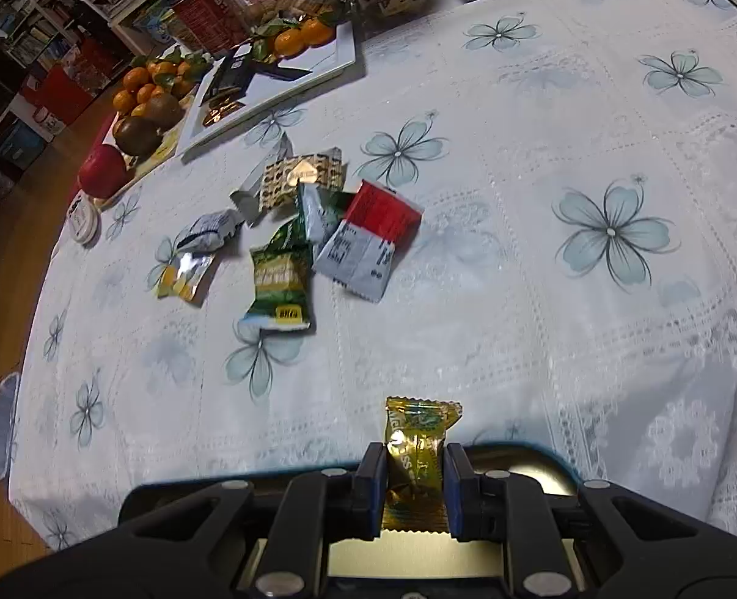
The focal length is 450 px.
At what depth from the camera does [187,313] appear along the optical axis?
38.0 centimetres

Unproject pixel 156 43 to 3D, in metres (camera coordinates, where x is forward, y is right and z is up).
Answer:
(2.107, -1.240, 1.477)

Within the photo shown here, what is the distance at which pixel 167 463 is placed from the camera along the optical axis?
1.024ft

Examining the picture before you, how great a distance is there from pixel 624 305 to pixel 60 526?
0.591m

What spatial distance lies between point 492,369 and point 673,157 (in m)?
0.193

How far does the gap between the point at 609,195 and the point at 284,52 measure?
44.9 centimetres

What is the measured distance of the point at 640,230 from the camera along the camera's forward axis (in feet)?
0.780

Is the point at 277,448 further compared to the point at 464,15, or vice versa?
the point at 464,15

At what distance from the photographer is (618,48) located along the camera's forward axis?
313mm

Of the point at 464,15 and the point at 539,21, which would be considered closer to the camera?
the point at 539,21

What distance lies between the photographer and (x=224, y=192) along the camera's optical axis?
1.444 feet

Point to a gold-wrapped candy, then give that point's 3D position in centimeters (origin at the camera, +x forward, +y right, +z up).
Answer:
(415, 461), at (13.6, 1.4, -5.1)

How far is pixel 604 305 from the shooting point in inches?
8.99

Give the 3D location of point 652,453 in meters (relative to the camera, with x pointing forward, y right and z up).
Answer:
(0.189, 0.143, -0.076)

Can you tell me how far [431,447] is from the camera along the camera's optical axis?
0.137m

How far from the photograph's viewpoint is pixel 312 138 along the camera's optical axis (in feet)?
1.362

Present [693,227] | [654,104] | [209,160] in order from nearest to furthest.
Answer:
[693,227], [654,104], [209,160]

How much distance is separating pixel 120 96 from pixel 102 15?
7.353 feet
